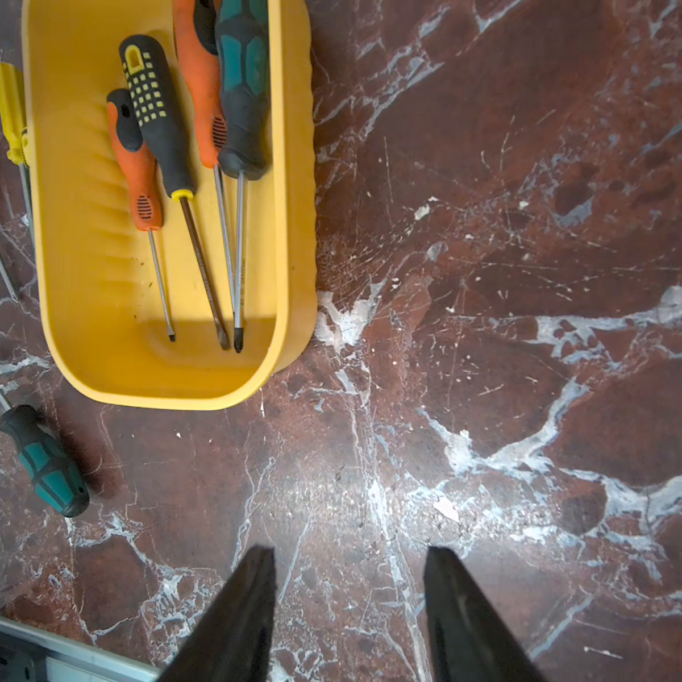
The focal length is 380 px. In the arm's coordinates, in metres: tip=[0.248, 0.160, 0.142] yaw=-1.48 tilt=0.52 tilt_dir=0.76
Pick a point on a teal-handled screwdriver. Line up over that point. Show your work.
Teal-handled screwdriver: at (51, 467)
Where the gripper would land: (428, 421)
Offset right in the image ≈ -0.285 m
Offset up in the image ≈ -0.054 m
Image right, in the arm's axes = (cos(yaw), sin(yaw)) = (cos(-1.48), sin(-1.48)) = (0.091, -0.996)
Image up, in the arm's axes = (-sin(yaw), cos(yaw)) = (0.996, 0.091)
Move = offset right · image right + offset up · image up = -0.285 · (0.091, -0.996) + (-0.054) · (0.996, 0.091) = (-0.080, 0.279) m
Target = tip + move = (0.248, 0.160) + (-0.080, 0.279) = (0.168, 0.439) m
Length of the move = √((-0.080)² + 0.279²) = 0.290 m
Lined up before moving (within 0.02 m)? 0.290 ≥ 0.02, so no
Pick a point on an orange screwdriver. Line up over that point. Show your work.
Orange screwdriver: at (131, 150)
Where the gripper would land: (428, 421)
Offset right in the image ≈ -0.191 m
Offset up in the image ≈ 0.156 m
Image right, in the arm's axes = (cos(yaw), sin(yaw)) = (cos(-1.48), sin(-1.48)) = (0.091, -0.996)
Image up, in the arm's axes = (-sin(yaw), cos(yaw)) = (0.996, 0.091)
Move = offset right · image right + offset up · image up = -0.191 · (0.091, -0.996) + 0.156 · (0.996, 0.091) = (0.138, 0.204) m
Target = tip + move = (0.248, 0.160) + (0.138, 0.204) = (0.386, 0.364) m
Length of the move = √(0.138² + 0.204²) = 0.246 m
Lined up before moving (within 0.02 m)? 0.246 ≥ 0.02, so no
